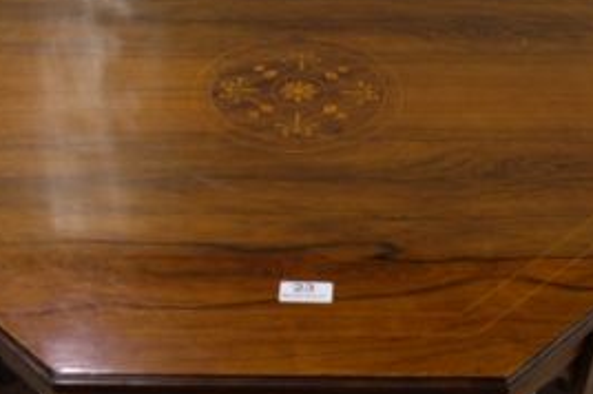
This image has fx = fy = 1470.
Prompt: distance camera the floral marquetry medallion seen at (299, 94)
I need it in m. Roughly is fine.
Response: I'd say 1.34 metres.

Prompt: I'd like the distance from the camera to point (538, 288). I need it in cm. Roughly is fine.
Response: Around 117 centimetres.

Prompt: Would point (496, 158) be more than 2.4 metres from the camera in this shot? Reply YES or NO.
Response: NO

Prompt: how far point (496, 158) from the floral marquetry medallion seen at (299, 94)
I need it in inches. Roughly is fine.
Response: 8 inches

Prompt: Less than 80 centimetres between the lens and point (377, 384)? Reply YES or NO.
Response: NO

